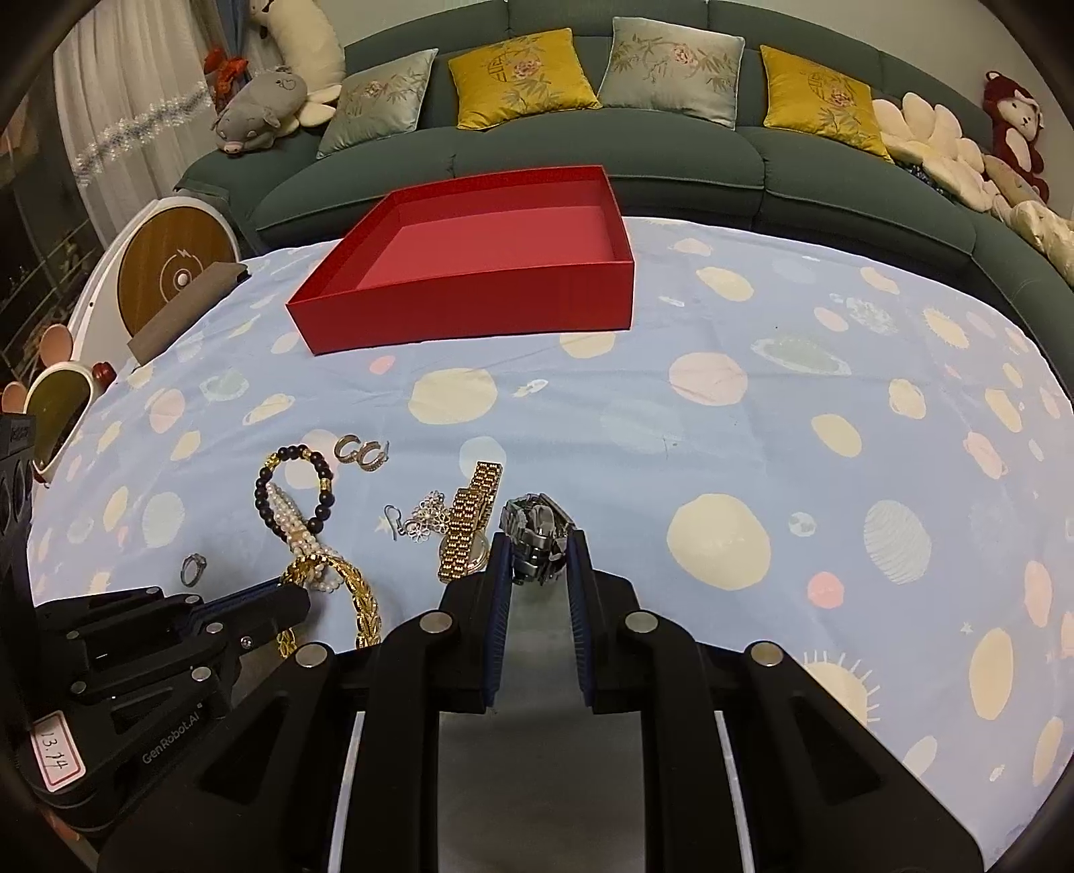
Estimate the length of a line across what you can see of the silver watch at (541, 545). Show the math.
True size ≈ 3.1 cm
Edge pixels: (528, 494), (550, 579)
Apparent size = √((550 - 528)² + (579 - 494)²) = 88 px
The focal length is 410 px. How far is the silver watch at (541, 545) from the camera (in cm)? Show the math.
Distance from the camera = focal length · true size / apparent size = 410 · 3.1 / 88 = 14.4 cm
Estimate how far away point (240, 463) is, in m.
0.224
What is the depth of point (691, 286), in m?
0.286
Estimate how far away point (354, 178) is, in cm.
85.3
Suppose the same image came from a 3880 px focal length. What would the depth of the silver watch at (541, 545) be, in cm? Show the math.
Distance from the camera = focal length · true size / apparent size = 3880 · 3.1 / 88 = 136.7 cm
